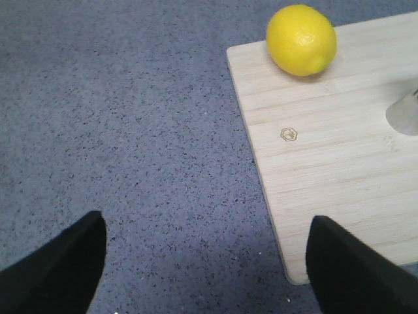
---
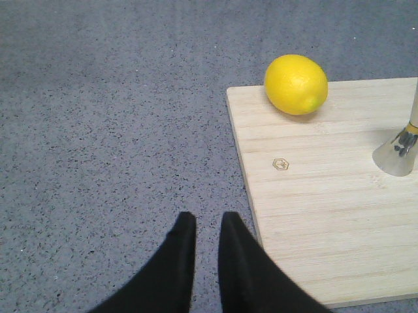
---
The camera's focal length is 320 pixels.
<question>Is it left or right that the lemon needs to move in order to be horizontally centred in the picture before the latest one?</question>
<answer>Left.</answer>
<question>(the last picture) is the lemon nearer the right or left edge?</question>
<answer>Right.</answer>
